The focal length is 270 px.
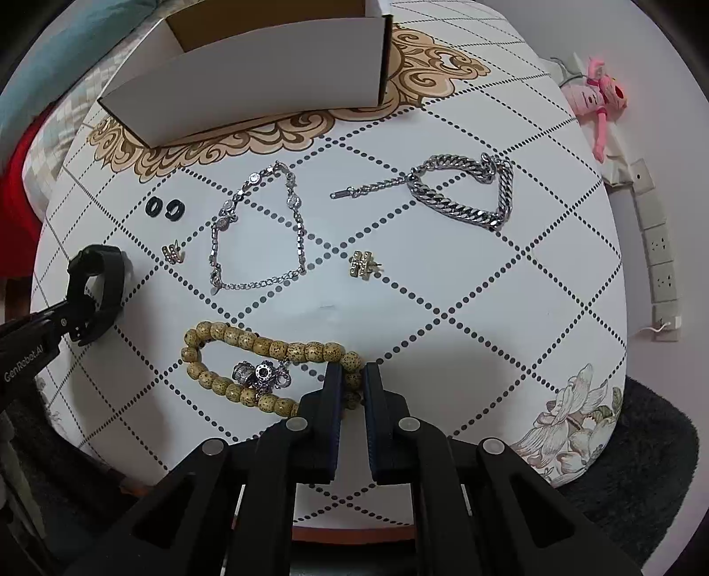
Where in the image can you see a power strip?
[660,247]

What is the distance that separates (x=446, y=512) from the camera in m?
0.04

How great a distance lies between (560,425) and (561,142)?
0.21 meters

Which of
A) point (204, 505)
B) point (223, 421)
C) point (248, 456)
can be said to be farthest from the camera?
point (223, 421)

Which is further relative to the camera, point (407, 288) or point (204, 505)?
point (407, 288)

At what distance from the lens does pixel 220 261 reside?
0.14 m

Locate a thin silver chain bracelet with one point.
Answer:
(262, 226)

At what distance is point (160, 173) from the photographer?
0.14 metres

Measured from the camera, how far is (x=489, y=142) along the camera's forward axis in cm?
14.1

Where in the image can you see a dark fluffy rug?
(642, 443)

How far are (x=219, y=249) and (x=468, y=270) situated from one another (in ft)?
0.44

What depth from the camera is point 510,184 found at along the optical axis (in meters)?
0.14

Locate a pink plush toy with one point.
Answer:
[597, 97]

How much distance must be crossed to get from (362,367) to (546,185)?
169 millimetres

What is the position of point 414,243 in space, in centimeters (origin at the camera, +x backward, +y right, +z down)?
(-13.5, 3.2, -3.0)

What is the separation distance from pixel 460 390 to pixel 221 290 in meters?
0.14

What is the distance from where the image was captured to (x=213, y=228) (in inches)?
5.35

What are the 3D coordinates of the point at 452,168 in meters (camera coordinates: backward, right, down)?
(-0.139, 0.059, -0.078)

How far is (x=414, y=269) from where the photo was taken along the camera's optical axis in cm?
13.4

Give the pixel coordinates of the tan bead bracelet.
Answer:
(248,339)

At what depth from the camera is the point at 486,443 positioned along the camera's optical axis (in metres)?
0.06

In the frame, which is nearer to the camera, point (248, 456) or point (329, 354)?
point (248, 456)

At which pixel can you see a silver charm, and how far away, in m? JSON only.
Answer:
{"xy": [262, 375], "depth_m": 0.130}
